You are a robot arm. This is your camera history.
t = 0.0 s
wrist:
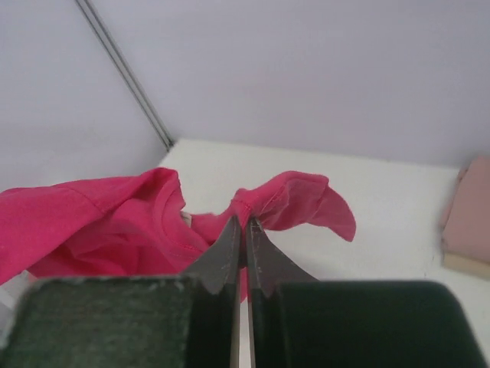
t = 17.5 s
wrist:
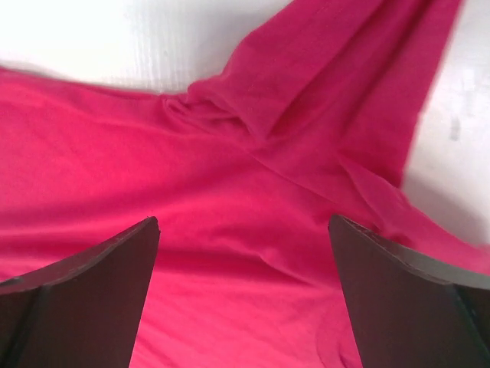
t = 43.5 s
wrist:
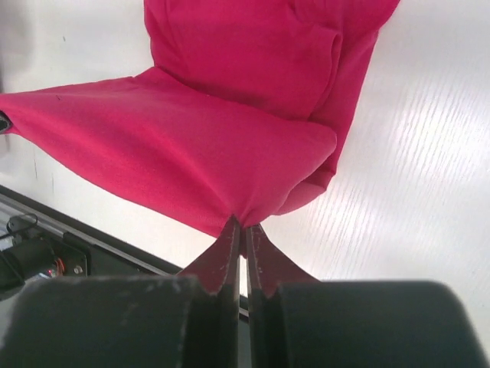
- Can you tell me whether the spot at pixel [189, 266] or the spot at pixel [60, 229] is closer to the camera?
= spot at pixel [189, 266]
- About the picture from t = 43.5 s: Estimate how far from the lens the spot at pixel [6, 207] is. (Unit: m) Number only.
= 0.534
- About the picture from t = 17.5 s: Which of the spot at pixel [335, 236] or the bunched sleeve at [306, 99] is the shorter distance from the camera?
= spot at pixel [335, 236]
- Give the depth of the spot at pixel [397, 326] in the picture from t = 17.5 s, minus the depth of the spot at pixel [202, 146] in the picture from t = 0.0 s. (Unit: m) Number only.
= -0.962
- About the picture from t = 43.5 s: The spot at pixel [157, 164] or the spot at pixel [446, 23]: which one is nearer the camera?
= spot at pixel [157, 164]
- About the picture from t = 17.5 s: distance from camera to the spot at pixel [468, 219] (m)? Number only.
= 0.195
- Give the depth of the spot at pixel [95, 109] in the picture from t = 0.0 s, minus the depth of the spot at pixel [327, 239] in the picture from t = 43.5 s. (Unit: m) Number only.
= 0.568
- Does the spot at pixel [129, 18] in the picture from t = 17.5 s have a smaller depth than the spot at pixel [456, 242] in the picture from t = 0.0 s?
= Yep
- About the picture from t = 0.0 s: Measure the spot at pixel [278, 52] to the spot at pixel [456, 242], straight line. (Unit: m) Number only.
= 0.540
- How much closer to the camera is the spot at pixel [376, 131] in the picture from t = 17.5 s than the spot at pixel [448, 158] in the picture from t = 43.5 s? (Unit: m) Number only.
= 0.089
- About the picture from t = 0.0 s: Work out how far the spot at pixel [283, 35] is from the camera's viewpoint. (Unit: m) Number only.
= 0.648
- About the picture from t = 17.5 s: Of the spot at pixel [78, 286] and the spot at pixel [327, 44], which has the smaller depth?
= spot at pixel [78, 286]
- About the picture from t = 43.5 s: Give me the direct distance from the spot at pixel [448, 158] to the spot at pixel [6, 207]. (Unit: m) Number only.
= 0.680
